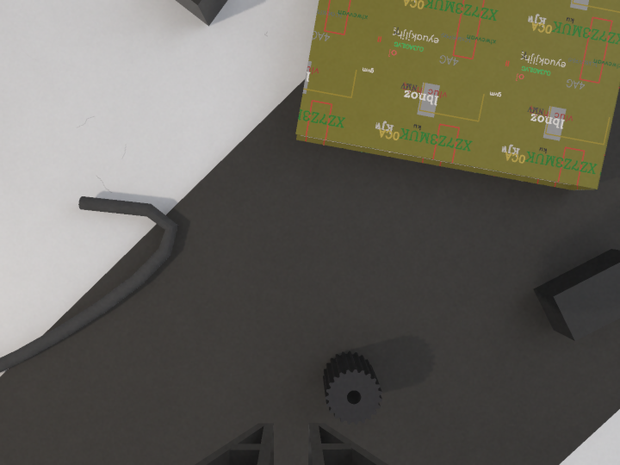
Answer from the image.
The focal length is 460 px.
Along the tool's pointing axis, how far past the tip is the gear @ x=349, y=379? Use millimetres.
Around 67 mm.
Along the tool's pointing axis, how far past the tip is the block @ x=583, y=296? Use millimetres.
Around 73 mm.
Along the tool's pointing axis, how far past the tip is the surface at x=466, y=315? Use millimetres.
Around 89 mm.
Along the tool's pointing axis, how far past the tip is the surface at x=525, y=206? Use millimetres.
Around 90 mm.
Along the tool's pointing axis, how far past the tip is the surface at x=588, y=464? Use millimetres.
Around 89 mm.
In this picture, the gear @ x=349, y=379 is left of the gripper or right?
Right.
